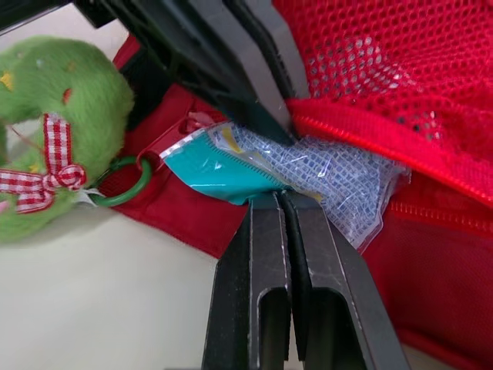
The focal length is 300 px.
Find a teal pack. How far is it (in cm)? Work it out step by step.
Location: (209, 169)
Opposite edges: (209, 195), (235, 156)
Span in pixels = √((235 − 209)² + (195 − 156)²) = 47 px
Physical span ≈ 1.5 cm
Distance = focal length × physical span ÷ span in pixels = 300 × 1.5 ÷ 47 = 9.6 cm
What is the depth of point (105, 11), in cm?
10.8
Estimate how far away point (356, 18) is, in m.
0.093
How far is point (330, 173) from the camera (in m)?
0.091
